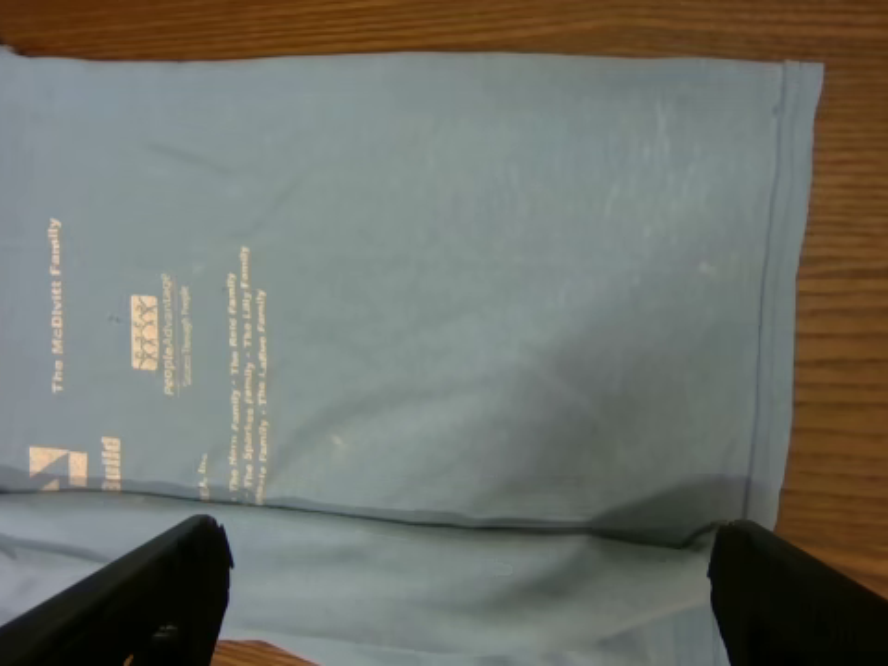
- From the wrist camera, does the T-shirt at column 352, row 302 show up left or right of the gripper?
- Left
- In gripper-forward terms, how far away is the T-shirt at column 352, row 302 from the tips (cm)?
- Around 20.7 cm
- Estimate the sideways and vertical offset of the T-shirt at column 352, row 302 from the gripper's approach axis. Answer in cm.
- 5.9 cm to the left and 4.1 cm down
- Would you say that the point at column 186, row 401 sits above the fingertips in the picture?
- Yes
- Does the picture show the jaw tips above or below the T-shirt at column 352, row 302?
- Below
